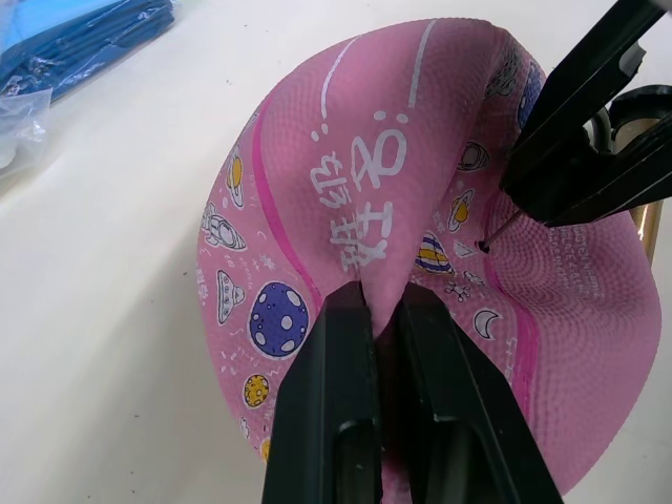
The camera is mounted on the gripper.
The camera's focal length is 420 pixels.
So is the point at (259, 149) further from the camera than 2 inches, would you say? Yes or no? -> yes
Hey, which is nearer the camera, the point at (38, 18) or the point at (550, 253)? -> the point at (550, 253)
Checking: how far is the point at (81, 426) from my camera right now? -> 9.2 inches
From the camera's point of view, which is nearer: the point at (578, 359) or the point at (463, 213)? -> the point at (578, 359)
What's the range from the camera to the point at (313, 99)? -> 4.1 inches
